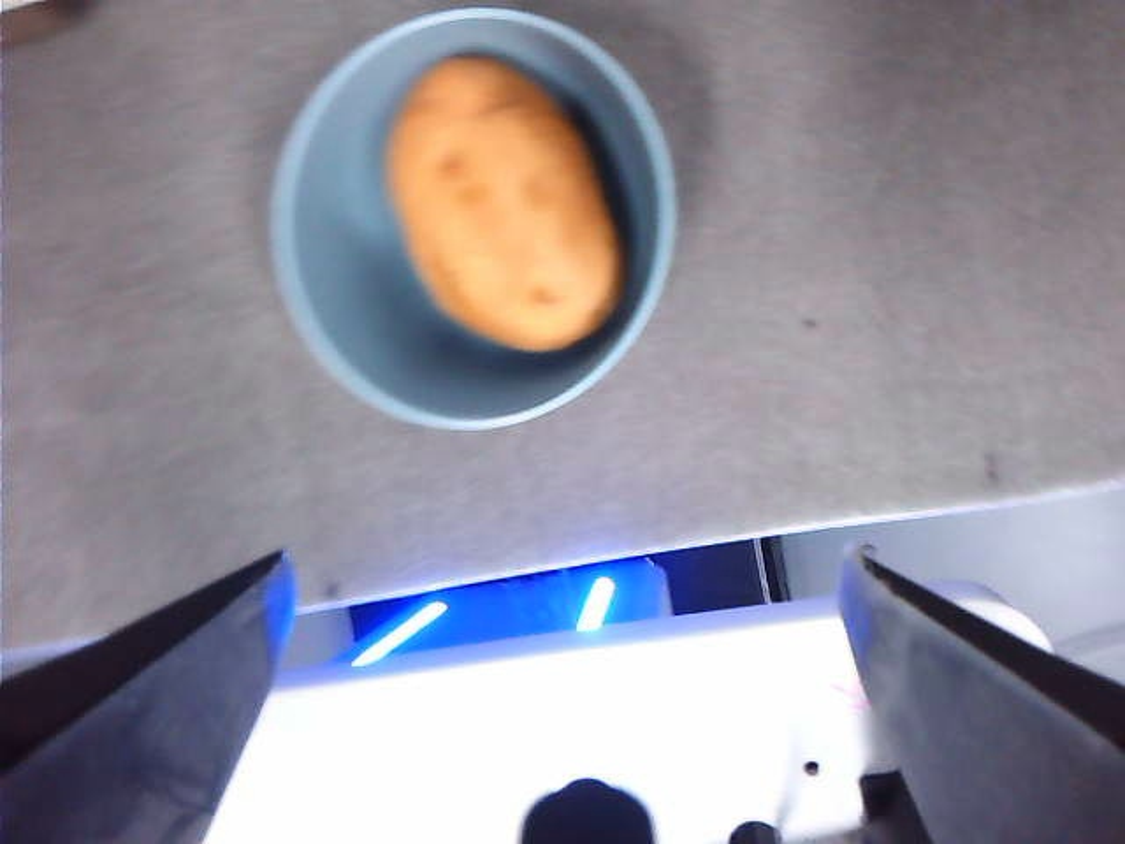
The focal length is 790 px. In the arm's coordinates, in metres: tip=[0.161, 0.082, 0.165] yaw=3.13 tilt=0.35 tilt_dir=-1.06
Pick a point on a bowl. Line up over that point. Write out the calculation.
Bowl: at (352, 261)
Going straight down, the gripper lands at: (652, 462)
Offset right in the image ≈ -0.099 m
Offset up in the image ≈ 0.070 m
Image right, in the arm's axes = (cos(yaw), sin(yaw)) = (cos(3.13), sin(3.13)) = (-1.000, 0.012)
Image up, in the arm's axes = (-sin(yaw), cos(yaw)) = (-0.012, -1.000)
Move = offset right * image right + offset up * image up = -0.099 * (-1.000, 0.012) + 0.070 * (-0.012, -1.000) = (0.098, -0.071) m
New position = tip + move = (0.161, 0.082) + (0.098, -0.071) = (0.259, 0.011) m
Length of the move = sqrt(0.098^2 + (-0.071)^2) = 0.121 m
Lined up to begin with (within 0.02 m)? 0.121 >= 0.02, so no
